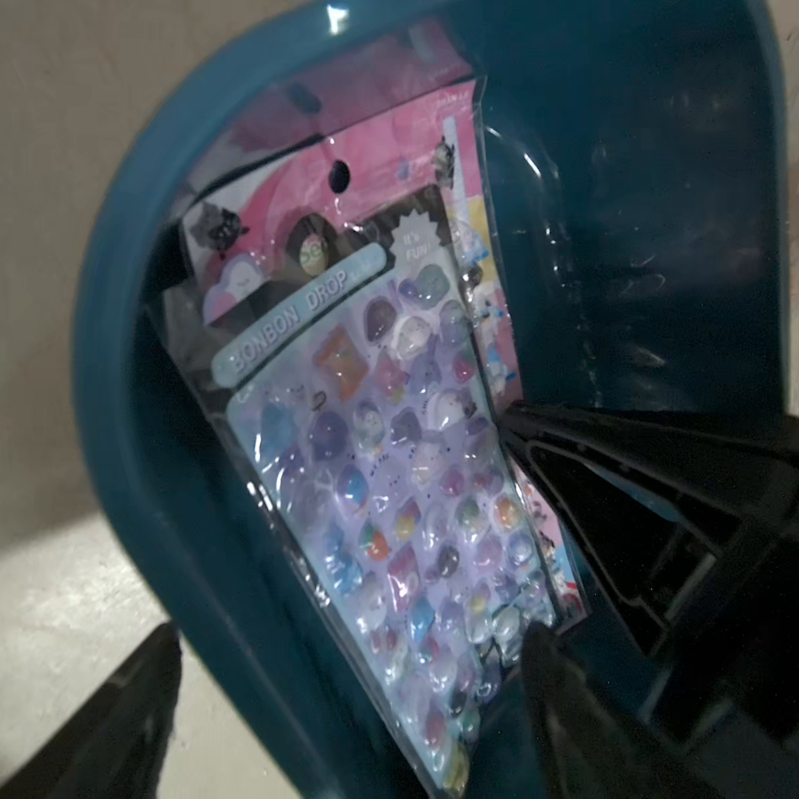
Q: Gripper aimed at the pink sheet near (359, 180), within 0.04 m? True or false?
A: false
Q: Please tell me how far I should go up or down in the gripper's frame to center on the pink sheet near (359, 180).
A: 0.080 m up
